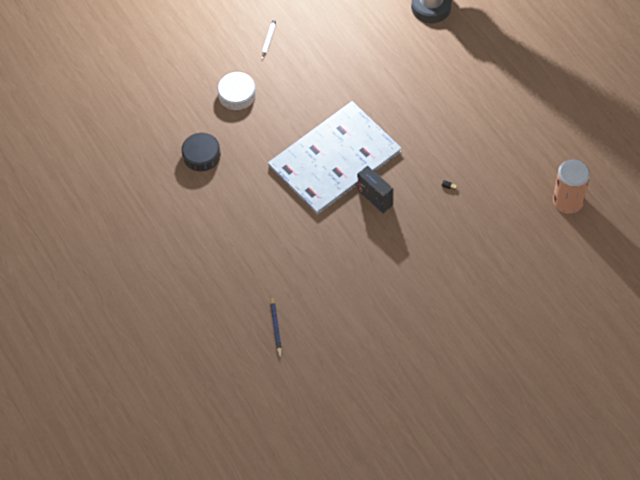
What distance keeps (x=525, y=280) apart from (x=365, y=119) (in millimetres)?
522

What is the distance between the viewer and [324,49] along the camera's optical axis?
11.380 ft

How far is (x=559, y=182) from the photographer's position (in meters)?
3.151

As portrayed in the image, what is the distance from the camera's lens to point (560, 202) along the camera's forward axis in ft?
10.504

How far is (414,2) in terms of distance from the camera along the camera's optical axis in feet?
11.424

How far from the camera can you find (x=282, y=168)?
10.812 feet

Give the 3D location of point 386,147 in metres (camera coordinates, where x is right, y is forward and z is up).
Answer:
(0.147, 3.312, 0.204)

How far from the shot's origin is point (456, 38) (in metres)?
3.470

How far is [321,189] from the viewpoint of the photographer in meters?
3.265

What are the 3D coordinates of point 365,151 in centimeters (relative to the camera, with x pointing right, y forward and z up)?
(10.0, 330.9, 19.5)

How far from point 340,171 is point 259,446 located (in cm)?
65.4

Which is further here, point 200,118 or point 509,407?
point 200,118

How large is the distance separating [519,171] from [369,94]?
15.30 inches

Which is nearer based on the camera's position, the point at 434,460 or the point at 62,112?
the point at 434,460

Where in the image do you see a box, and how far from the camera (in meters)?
(375, 189), 3.194 meters

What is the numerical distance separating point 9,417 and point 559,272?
3.864 ft

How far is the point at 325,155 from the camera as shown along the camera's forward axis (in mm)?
3308

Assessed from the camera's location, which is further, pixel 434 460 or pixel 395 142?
pixel 395 142
